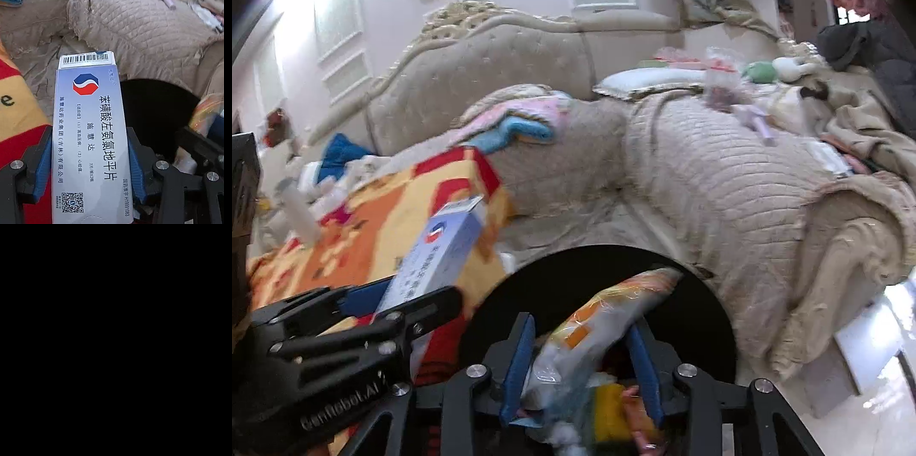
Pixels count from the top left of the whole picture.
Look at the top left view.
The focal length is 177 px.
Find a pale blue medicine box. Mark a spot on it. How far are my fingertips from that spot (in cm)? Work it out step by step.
Where the fingertips would meet: pixel (88, 135), depth ~ 13.1 cm
Pale blue medicine box: pixel (90, 131), depth ~ 10.5 cm
Forward = object depth - fingertip depth = 10.5 - 13.1 = -2.6 cm
Right of the fingertips ~ 0.1 cm
Down from the fingertips ~ -0.9 cm
Total distance = sqrt(forward**2 + right**2 + down**2) = sqrt((-2.6)**2 + 0.1**2 + (-0.9)**2) = 2.8 cm
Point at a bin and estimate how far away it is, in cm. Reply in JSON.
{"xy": [157, 109], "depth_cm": 25.7}
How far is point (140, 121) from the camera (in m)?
0.261
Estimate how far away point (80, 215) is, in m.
0.079
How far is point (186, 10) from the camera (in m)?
0.680
